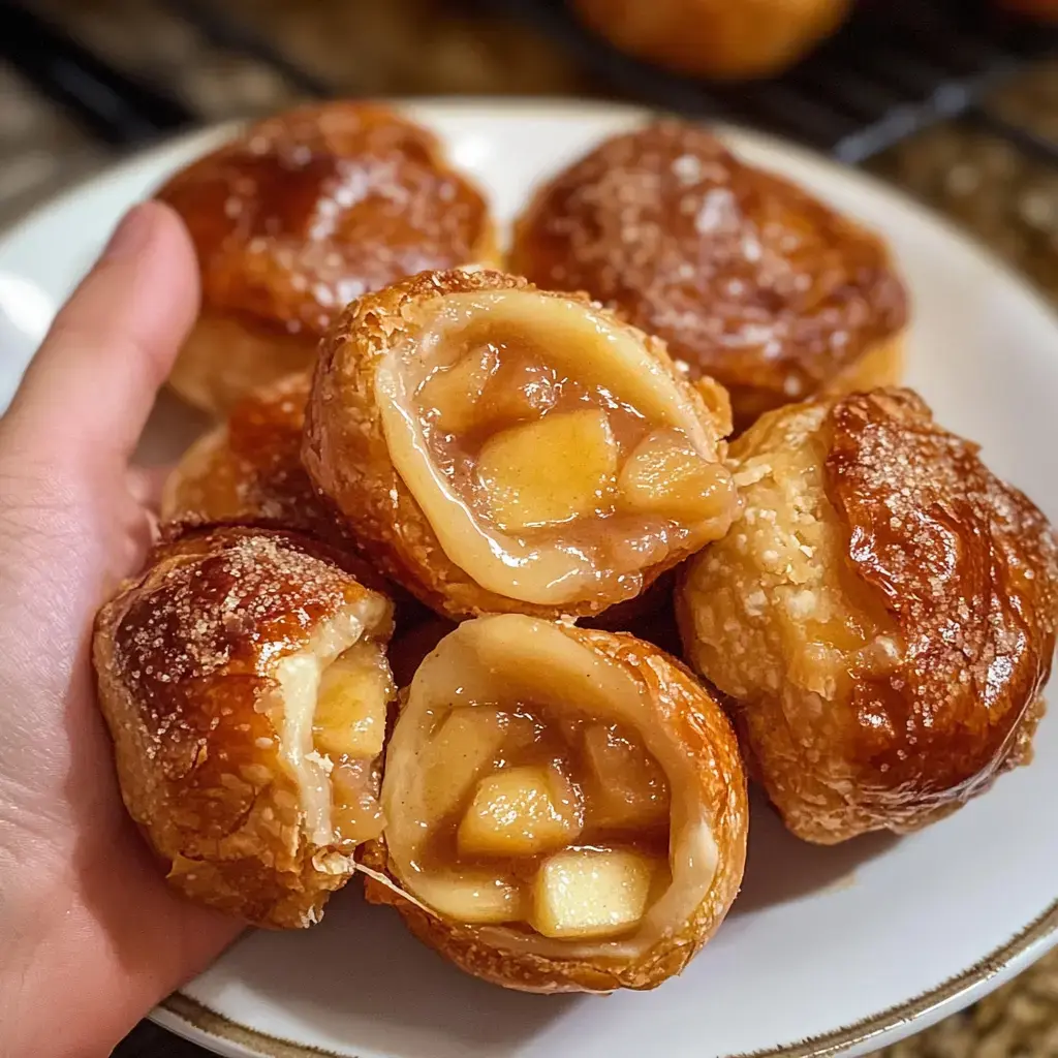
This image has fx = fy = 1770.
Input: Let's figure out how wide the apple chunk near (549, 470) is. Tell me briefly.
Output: Something like 0.015m.
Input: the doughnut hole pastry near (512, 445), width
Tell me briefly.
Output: Looks like 0.063m.
